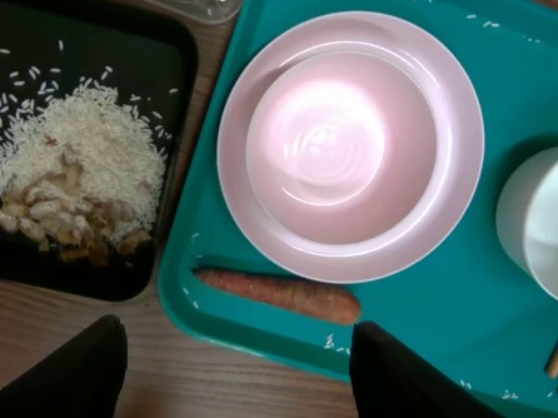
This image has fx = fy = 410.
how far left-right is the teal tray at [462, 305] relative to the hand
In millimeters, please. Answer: right 180 mm
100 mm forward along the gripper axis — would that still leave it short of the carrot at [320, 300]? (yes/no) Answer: yes
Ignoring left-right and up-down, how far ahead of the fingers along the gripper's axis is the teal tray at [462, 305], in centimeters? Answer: about 18.3 cm
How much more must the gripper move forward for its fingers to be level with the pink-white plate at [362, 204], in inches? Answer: about 7.5 in
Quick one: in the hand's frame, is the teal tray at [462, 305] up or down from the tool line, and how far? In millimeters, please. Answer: down 153 mm
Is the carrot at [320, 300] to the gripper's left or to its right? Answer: right
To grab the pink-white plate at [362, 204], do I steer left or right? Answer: right
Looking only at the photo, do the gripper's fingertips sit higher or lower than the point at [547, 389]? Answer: higher
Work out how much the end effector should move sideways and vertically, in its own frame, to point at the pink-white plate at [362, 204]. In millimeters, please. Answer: right 89 mm, then down 65 mm
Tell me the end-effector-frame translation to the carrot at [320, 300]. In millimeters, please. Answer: right 58 mm, then down 126 mm, then forward 158 mm
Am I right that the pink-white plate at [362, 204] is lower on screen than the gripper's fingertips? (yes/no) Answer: no
